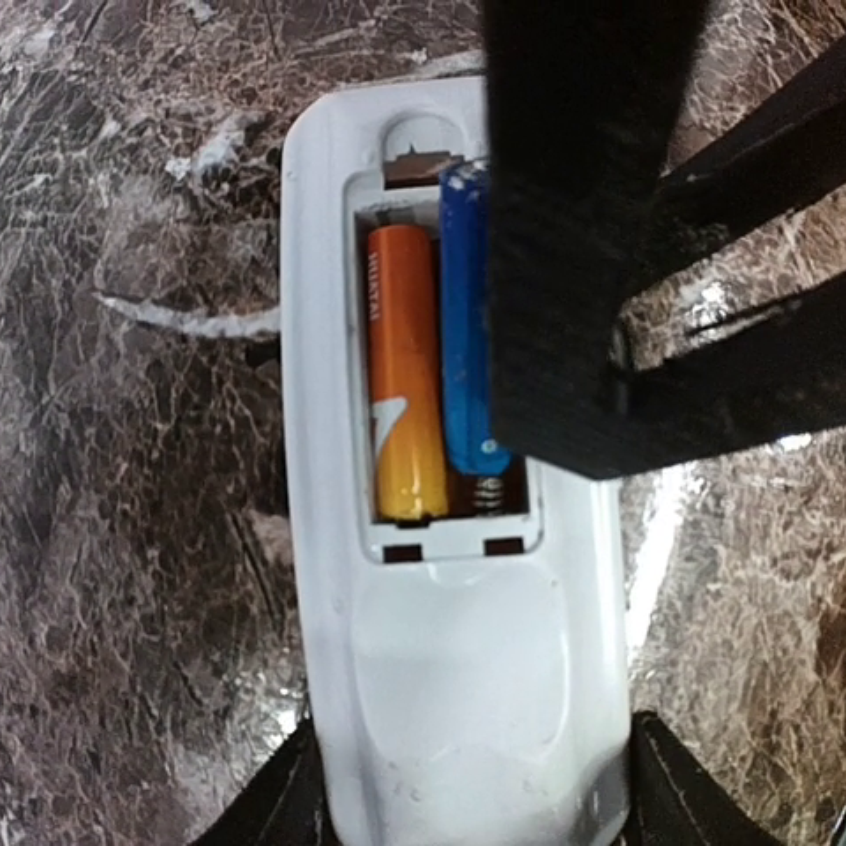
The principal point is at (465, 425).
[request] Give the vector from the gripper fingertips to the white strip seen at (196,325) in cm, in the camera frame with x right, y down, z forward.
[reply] -5.2, -7.3, 1.1
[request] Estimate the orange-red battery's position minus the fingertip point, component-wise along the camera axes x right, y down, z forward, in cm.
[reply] -1.0, -4.5, -1.1
